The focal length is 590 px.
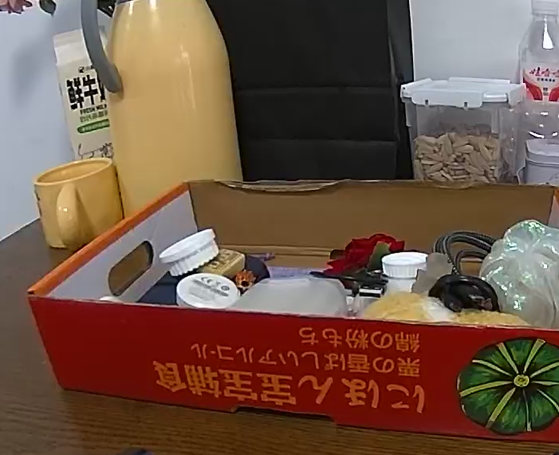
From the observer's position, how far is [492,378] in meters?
0.261

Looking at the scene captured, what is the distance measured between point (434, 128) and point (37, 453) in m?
0.490

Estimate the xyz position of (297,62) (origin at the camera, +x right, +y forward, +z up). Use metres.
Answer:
(0.017, 0.668, 0.191)

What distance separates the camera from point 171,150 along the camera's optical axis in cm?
60.6

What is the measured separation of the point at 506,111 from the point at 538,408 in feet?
1.301

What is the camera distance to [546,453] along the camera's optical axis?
26.0 centimetres

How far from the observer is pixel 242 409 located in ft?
1.066

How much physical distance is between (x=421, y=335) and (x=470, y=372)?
0.101 ft

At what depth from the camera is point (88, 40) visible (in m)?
0.546

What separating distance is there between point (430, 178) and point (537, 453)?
40.9cm

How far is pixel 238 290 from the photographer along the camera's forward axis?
383mm

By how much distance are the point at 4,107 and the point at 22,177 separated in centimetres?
13.9

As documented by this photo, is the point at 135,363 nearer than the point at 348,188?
Yes

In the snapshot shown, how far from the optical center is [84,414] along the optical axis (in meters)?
0.342

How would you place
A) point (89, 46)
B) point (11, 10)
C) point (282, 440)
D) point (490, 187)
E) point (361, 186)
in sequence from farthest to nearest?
point (11, 10)
point (89, 46)
point (361, 186)
point (490, 187)
point (282, 440)

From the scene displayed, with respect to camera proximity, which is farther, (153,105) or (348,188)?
(153,105)

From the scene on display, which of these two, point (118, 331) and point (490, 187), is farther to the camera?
point (490, 187)

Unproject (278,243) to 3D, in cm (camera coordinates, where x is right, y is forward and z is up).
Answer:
(-0.1, 53.3, -1.4)

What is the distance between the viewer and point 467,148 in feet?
1.959

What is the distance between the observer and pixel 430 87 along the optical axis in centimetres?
61.9

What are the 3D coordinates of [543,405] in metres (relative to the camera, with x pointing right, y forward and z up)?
(0.127, 0.258, -0.084)

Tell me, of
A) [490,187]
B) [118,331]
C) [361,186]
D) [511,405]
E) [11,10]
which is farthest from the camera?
[11,10]

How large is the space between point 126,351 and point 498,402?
207 millimetres
